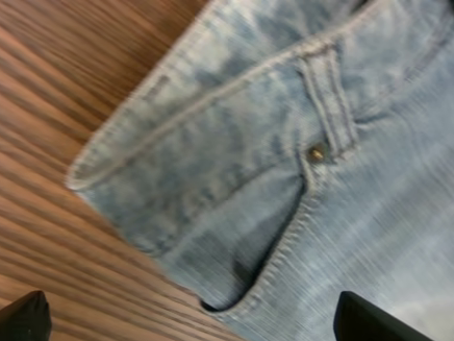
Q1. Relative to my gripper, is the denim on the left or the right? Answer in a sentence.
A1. The lateral correction needed for the denim is to the right.

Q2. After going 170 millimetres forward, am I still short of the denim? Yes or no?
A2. No

